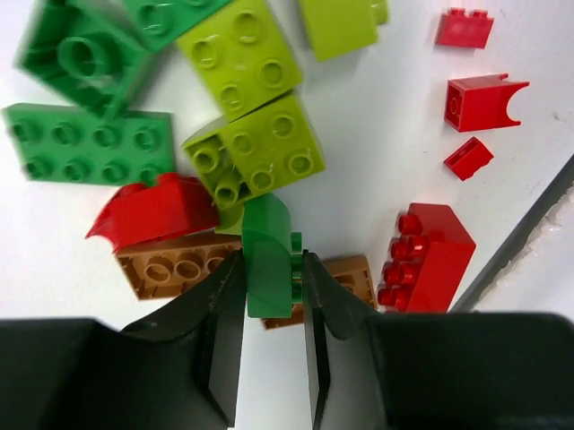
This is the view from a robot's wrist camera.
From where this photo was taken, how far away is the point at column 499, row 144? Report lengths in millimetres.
149 millimetres
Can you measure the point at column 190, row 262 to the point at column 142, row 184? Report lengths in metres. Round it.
0.04 metres
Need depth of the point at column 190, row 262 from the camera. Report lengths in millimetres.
171 millimetres
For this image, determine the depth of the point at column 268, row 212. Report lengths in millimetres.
143 millimetres
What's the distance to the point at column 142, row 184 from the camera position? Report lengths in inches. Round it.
6 inches
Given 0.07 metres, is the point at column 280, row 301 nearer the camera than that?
no
